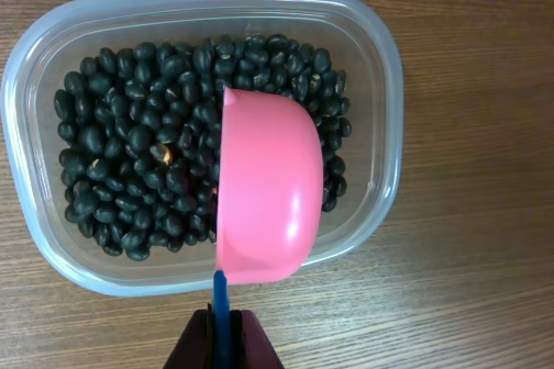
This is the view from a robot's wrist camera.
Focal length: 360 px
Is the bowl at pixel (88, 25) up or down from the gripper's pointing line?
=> up
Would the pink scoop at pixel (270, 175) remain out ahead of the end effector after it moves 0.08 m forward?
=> no
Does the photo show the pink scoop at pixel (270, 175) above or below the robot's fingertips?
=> above
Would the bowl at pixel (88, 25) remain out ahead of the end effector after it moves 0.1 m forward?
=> no
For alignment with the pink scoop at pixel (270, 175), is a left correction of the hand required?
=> no
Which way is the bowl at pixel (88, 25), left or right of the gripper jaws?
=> left
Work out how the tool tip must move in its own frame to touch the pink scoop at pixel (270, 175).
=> 0.014 m to the right, then 0.030 m up, then 0.034 m forward
